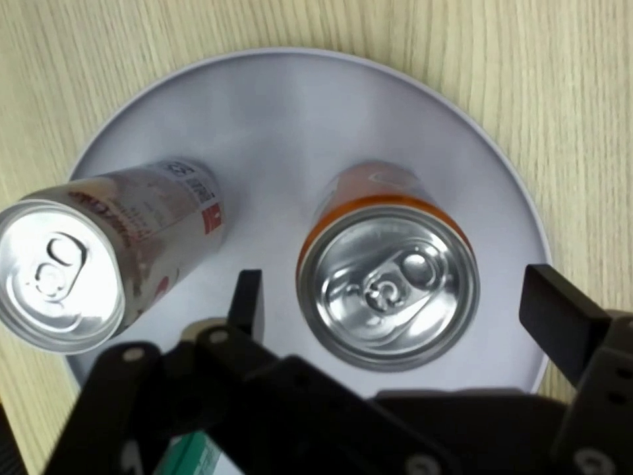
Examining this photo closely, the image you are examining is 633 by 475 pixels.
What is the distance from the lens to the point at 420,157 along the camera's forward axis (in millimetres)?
233

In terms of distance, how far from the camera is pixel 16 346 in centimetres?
29.5

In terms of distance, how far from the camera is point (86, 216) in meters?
0.15

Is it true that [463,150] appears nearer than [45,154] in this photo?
Yes

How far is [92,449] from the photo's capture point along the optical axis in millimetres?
77

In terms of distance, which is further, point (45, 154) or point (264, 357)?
point (45, 154)

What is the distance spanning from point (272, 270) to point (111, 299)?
112 mm

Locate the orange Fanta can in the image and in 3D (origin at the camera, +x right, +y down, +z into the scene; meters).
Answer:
[387, 290], at (0.021, 0.016, 0.146)

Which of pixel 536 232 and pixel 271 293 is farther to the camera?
pixel 271 293

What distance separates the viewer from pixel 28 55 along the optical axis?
244mm

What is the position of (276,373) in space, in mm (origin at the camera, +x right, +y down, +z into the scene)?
(-8, 26, 94)

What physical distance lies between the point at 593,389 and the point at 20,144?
28.2 centimetres

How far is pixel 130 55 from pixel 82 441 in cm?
21.0

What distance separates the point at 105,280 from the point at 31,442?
235mm

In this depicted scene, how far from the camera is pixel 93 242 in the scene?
152 millimetres

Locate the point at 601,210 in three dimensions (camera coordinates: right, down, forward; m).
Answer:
(0.137, -0.013, 0.237)

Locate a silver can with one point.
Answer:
(147,231)

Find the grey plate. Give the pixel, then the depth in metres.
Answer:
(271, 105), 0.234 metres

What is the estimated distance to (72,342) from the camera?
16.2 cm

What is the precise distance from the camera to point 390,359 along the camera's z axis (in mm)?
153
